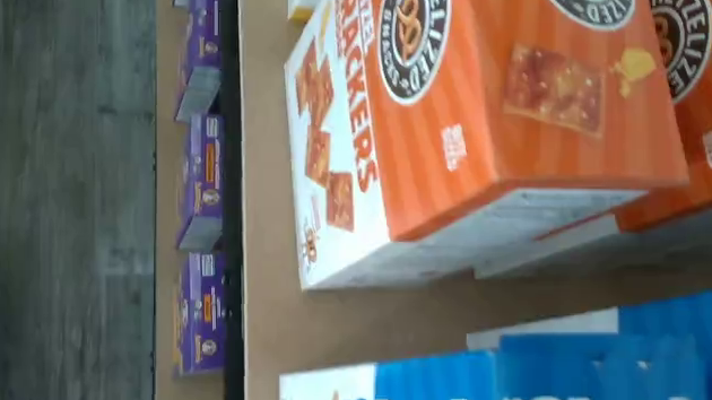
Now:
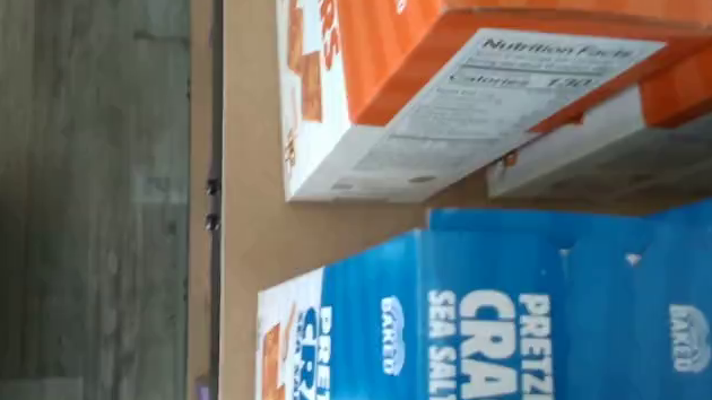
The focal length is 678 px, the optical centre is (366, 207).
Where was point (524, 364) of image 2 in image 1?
out of view
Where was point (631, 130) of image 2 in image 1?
[606, 234]
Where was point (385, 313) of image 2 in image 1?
out of view
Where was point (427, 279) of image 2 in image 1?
[501, 390]
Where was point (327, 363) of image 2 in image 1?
out of view
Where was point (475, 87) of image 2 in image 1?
[500, 218]
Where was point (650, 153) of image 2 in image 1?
[619, 249]
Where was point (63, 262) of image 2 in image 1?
[26, 337]
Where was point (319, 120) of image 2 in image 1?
[349, 229]
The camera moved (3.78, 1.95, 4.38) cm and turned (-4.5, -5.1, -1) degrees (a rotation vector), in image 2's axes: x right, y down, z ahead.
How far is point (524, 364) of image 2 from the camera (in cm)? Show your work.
In image 1: out of view, so can't triangulate
Depth by eye ≈ 12.6 cm
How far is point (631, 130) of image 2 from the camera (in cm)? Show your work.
In image 1: (606, 234)
Lens distortion: small
Without the rotation = (606, 234) rotated by (4.5, 5.1, 1) degrees = (676, 186)
Parallax in y = 186 - 130 = 56 px
Pixels from centre = 186 - 207 = -21 px
Depth = (focal length × move down - pixels from centre × move ahead) / parallax = (678 × 1.95 - (-21) × 4.38) / 56 = (1322.1 - (-91.98)) / 56 = 1414.08 / 56 = 25.3 cm
